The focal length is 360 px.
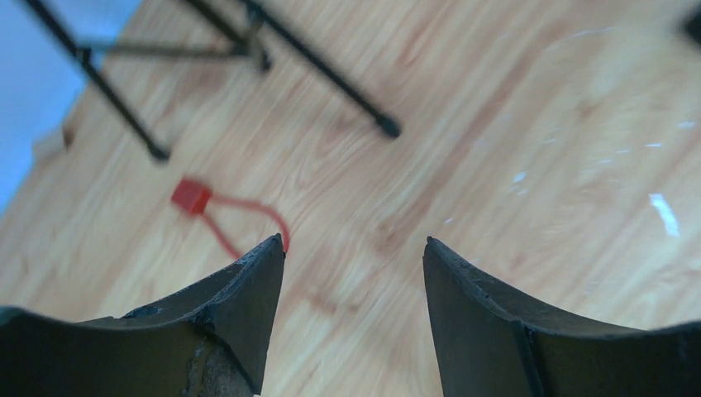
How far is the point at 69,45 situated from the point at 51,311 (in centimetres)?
34.4

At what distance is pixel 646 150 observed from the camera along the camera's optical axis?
0.913ft

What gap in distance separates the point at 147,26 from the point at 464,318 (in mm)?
519

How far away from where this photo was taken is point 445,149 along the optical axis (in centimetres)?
32.2

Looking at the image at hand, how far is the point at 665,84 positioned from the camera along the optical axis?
28.0cm

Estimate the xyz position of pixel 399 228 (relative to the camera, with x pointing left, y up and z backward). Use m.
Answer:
(-0.039, -0.024, -0.325)

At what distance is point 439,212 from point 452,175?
34mm

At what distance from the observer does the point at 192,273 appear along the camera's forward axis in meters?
0.381

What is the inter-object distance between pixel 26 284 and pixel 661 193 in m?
0.684

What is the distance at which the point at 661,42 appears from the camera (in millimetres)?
284

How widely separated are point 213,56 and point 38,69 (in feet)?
0.833

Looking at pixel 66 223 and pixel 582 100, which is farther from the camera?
pixel 66 223

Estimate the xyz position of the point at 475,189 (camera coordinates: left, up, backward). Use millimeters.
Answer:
(-103, 11, -311)

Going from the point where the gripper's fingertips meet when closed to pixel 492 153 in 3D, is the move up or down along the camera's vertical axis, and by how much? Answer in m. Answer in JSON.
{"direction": "up", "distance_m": 0.060}

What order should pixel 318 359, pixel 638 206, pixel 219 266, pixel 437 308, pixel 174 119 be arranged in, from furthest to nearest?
pixel 174 119 > pixel 219 266 > pixel 318 359 > pixel 638 206 > pixel 437 308

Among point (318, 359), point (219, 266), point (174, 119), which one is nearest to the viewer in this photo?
point (318, 359)

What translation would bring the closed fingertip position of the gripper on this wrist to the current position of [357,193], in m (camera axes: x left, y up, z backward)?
(-0.002, 0.026, -0.191)

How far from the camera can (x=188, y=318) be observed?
0.219 feet

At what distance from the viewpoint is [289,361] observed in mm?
340

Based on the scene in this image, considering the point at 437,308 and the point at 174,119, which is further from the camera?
the point at 174,119

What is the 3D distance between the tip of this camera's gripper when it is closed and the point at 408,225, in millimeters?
181

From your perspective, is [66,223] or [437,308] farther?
[66,223]

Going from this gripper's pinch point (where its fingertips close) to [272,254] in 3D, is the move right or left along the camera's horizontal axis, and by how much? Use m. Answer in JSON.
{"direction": "left", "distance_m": 0.029}

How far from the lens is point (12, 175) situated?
0.468 metres

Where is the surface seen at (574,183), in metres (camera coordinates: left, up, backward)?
(-0.178, 0.015, -0.290)

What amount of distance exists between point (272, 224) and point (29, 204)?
0.357 m

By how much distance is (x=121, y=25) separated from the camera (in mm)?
453
